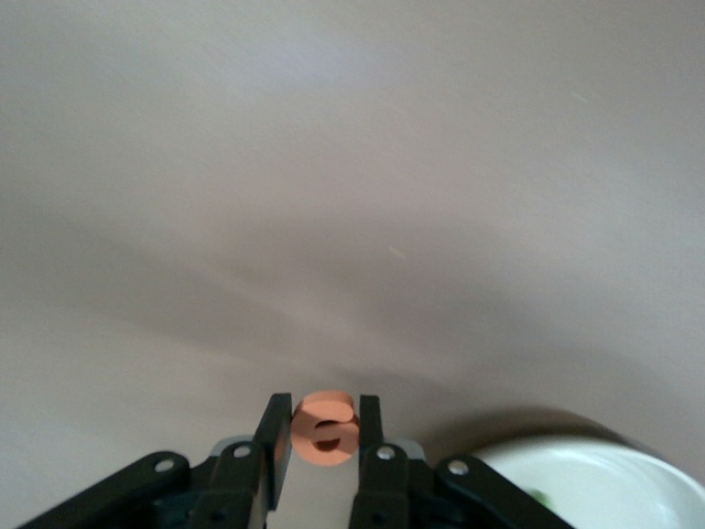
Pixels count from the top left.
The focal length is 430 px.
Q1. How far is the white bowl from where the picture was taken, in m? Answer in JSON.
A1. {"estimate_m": 0.239}

